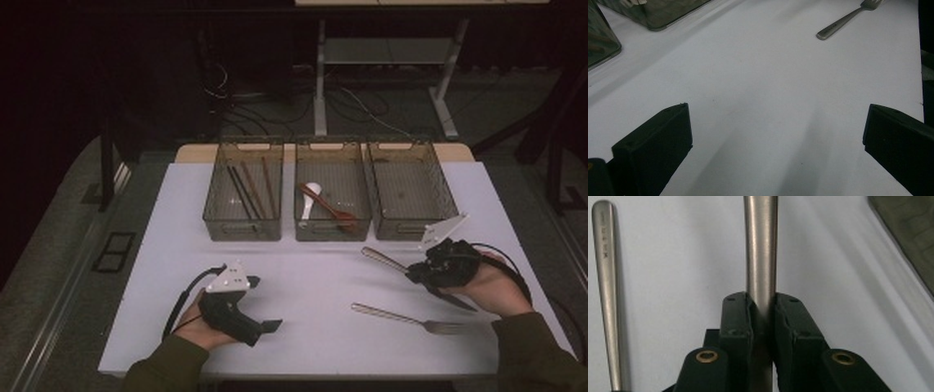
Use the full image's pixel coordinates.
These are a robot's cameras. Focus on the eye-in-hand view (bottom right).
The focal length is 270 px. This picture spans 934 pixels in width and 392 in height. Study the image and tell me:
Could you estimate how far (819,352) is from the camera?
7.3 centimetres

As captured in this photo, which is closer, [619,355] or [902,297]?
[619,355]

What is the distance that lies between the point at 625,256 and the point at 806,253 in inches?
4.07

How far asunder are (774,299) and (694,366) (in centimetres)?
3.8

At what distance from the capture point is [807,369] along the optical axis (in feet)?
0.240

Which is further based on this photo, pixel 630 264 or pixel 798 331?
pixel 630 264

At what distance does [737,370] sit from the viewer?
0.239 ft

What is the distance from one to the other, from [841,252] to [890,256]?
0.096 ft

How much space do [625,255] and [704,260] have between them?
0.147 ft

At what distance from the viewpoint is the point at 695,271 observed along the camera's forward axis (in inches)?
5.80

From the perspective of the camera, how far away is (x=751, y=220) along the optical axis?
0.084 m

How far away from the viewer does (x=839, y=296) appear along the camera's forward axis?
0.508 ft

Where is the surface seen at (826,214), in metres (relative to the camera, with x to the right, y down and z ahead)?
(0.039, -0.048, 0.167)

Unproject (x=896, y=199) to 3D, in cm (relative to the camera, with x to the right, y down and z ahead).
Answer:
(7.2, -5.1, 15.1)

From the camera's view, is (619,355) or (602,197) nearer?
(619,355)

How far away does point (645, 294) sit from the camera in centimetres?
14.0

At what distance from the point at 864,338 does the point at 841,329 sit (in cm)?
1.3

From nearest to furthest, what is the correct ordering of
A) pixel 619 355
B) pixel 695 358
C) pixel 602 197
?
pixel 695 358
pixel 619 355
pixel 602 197

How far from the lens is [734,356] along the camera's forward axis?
72 millimetres

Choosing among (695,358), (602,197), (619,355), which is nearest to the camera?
(695,358)

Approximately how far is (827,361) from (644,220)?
0.133 m

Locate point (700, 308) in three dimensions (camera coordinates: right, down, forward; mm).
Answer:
(-33, 8, 143)

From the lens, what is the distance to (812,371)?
0.241 ft
